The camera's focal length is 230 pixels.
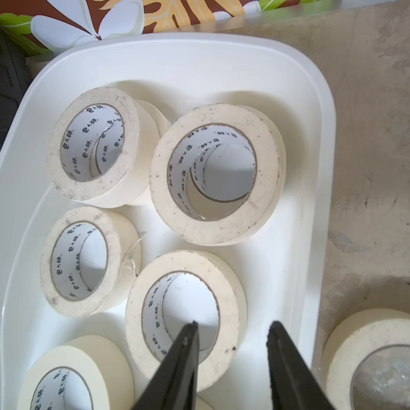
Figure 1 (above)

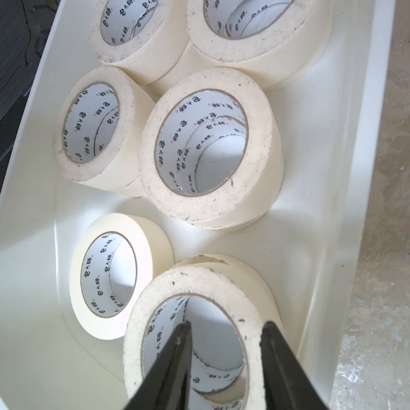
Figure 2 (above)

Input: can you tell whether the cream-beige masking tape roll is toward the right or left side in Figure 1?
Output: Right
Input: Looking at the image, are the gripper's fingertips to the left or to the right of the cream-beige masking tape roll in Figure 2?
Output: Right
